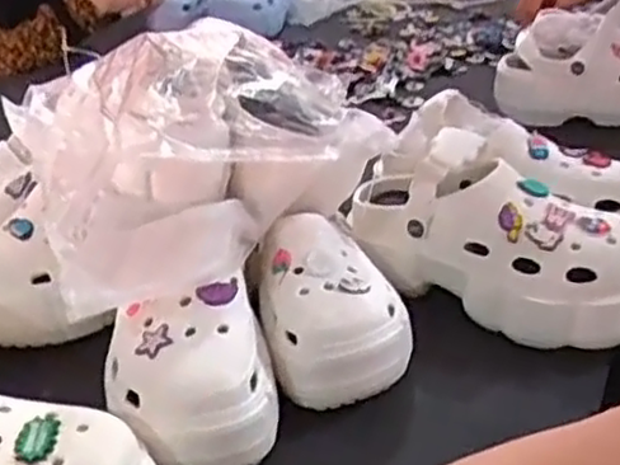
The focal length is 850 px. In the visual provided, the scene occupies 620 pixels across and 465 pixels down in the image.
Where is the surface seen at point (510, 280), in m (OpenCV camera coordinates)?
(0.155, 0.037, 0.656)

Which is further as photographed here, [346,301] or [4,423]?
[346,301]

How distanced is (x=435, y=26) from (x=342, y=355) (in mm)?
993

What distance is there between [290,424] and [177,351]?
0.095 metres

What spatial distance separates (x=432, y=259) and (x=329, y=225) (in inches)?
3.49

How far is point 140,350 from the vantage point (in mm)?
572

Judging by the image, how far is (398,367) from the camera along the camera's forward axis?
59.7cm

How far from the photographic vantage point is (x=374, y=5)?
1538 mm

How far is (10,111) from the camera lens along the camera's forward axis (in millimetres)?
776

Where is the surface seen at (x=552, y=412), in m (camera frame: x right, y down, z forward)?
(0.173, 0.128, 0.602)

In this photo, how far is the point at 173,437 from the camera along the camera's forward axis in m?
0.534

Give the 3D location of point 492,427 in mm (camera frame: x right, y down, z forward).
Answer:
(128, 137, 593)

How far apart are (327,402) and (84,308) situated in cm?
17.6

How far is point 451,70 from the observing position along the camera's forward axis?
124.7 centimetres

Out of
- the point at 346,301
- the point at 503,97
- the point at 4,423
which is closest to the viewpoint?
the point at 4,423

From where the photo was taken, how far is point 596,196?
71.6 centimetres

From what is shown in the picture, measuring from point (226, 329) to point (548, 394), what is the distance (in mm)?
237

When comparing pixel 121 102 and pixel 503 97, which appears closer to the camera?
pixel 121 102

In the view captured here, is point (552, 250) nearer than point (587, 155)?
Yes

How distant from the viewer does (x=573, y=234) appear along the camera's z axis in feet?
2.127

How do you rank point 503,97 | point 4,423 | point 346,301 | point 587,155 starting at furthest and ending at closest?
point 503,97 > point 587,155 > point 346,301 > point 4,423

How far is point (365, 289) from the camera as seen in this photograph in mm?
615

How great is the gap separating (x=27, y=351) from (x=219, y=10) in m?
0.818
